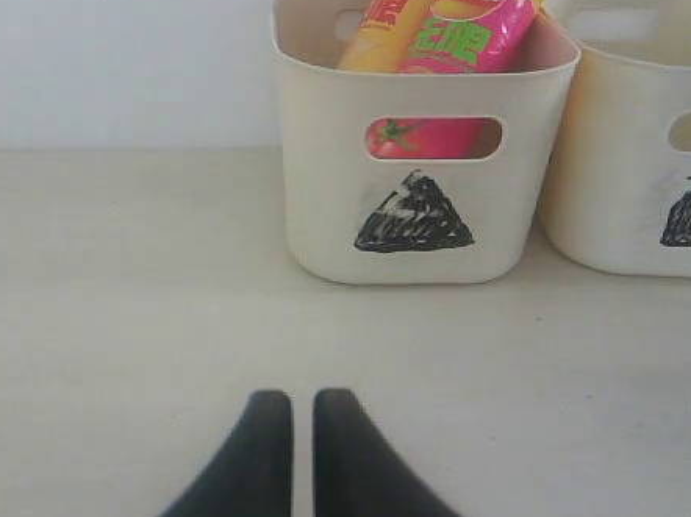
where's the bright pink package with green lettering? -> It's in the bin nearer the middle of the photo, next to a yellow-orange package.
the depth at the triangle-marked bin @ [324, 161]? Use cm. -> Somewhere near 44.1 cm.
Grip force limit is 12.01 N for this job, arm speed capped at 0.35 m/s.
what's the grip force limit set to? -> 12.01 N
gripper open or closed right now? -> nearly closed, small gap
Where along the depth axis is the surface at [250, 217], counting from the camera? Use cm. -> The camera is 57.2 cm from the surface at [250, 217].
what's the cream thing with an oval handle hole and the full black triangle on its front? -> a plastic storage bin
